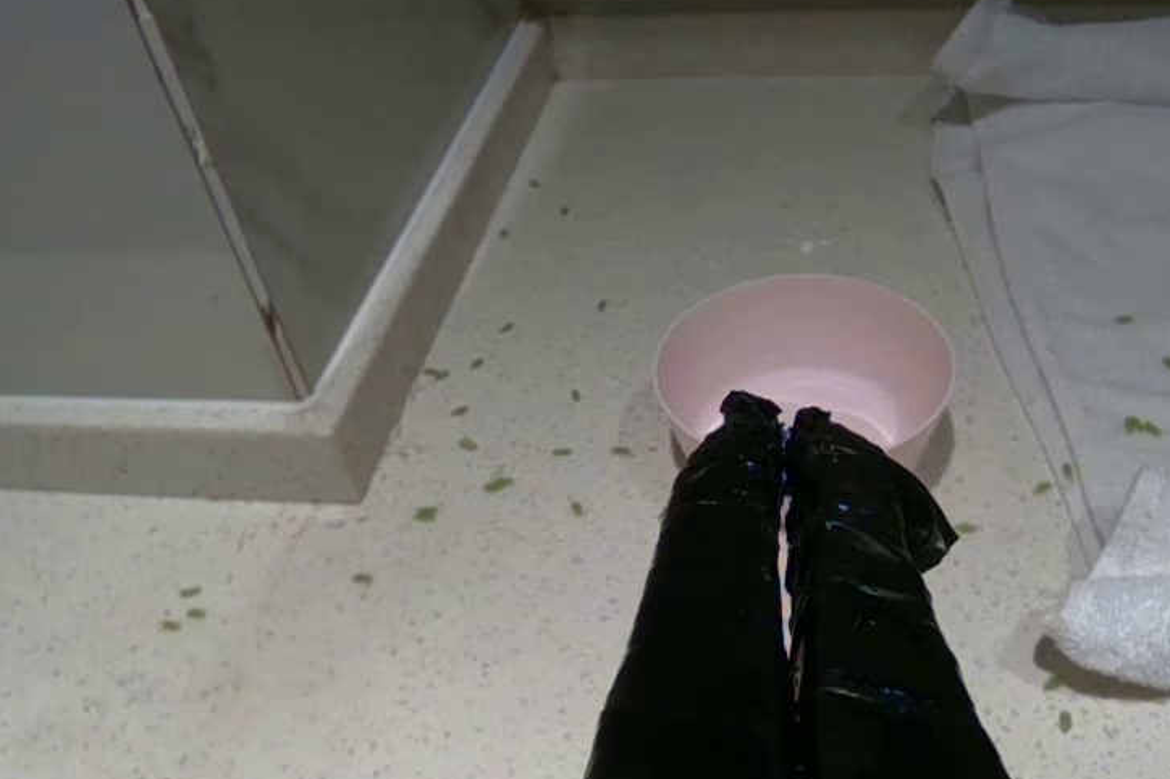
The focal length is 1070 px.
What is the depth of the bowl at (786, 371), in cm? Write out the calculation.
Physical size ≈ 11.9 cm
Endpoints: (654, 360), (954, 385)
Apparent size = √((954 - 654)² + (385 - 360)²) = 301 px
Distance = focal length × physical size / apparent size = 1070 × 11.9 / 301 = 42.3 cm
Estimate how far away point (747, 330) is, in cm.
45.7
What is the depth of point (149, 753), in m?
0.367
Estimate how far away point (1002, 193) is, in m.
0.555
